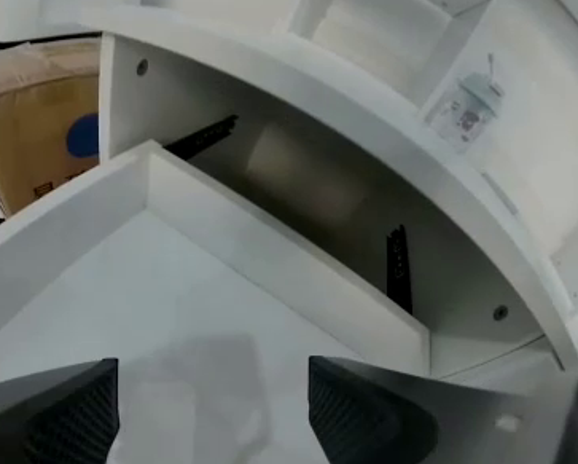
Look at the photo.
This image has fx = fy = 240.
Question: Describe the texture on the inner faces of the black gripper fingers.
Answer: They have a ridged, crosshatched texture.

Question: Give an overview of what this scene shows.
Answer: A white drawer is pulled out of a white piece of furniture, showing the dark space behind it and black metal runners. Two black gripper fingers are at the bottom of the view, and part of a brown cardboard box is visible on the left.

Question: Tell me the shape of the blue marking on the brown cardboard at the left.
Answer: The blue marking is round, like a dot.

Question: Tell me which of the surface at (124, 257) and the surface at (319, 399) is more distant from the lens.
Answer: surface at (124, 257)

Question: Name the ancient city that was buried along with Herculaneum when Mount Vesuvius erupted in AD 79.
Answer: Pompeii

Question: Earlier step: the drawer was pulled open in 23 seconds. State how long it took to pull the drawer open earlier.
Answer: 23 seconds

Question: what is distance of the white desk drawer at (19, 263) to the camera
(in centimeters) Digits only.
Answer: 9.4

